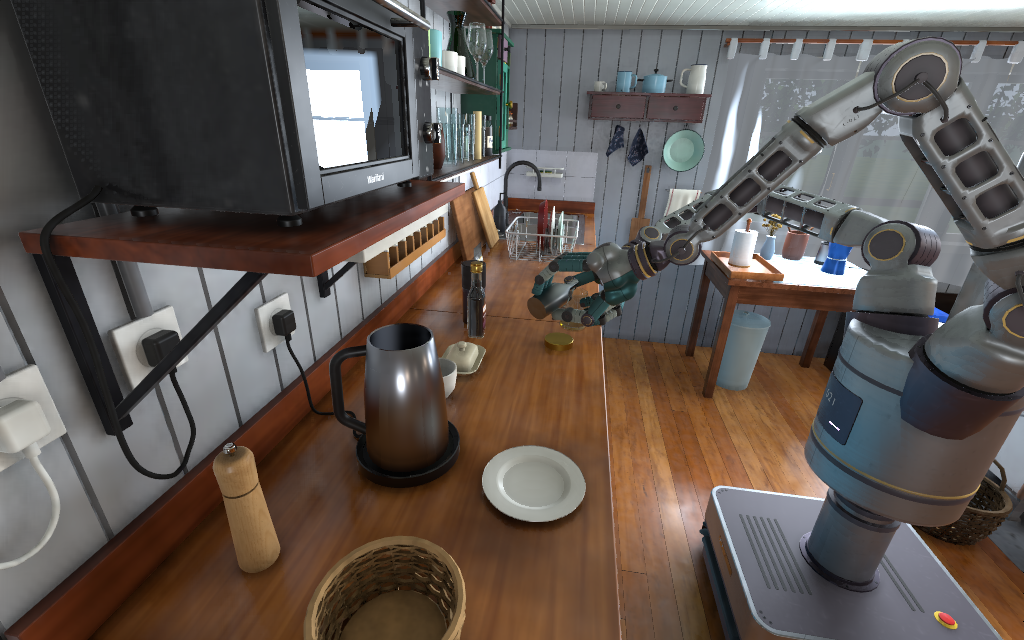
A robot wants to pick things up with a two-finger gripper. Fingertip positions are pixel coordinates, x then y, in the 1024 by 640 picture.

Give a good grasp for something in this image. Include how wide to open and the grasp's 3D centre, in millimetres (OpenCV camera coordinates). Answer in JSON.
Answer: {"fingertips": [[204, 479], [263, 458]], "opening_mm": 62, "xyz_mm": [-332, 178, 536]}

